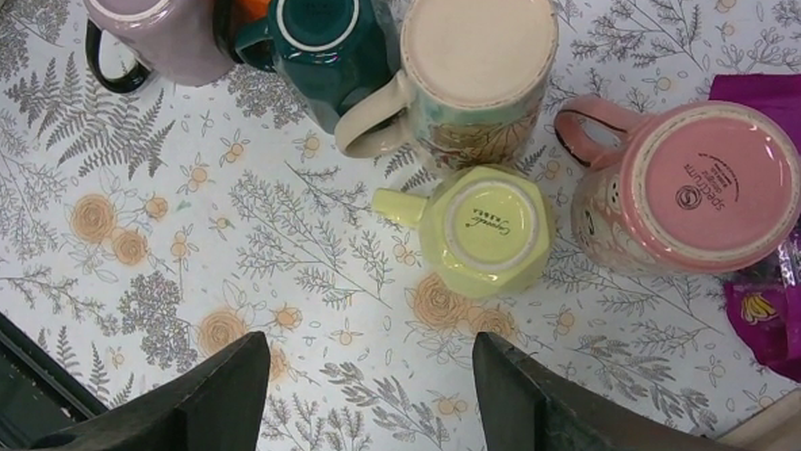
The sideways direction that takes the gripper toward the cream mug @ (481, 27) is right.
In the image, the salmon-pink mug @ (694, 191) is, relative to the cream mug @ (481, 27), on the right.
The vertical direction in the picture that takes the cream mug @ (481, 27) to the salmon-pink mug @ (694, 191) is down.
